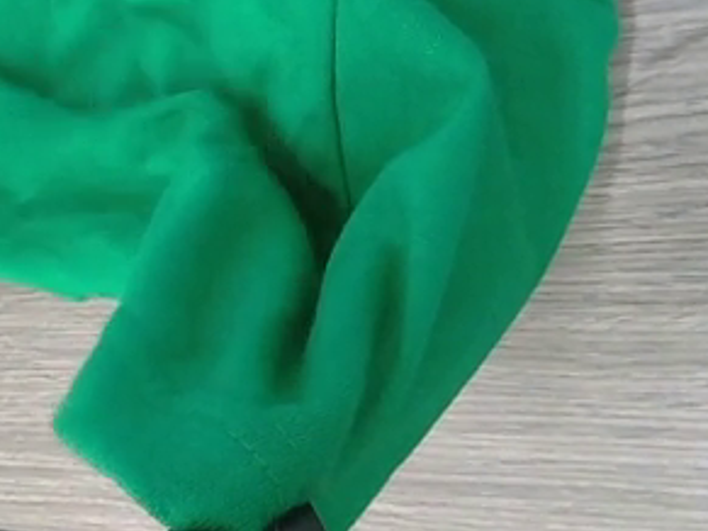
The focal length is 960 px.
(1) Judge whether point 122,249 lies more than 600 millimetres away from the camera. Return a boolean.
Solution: False
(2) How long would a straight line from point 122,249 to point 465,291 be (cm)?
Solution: Approx. 11.3 centimetres
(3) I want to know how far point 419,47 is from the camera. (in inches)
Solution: Approx. 9.0 inches
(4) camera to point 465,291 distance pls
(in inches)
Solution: Approx. 8.1 inches
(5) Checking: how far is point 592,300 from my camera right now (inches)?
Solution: Approx. 9.9 inches
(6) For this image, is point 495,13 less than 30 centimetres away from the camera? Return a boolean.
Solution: True
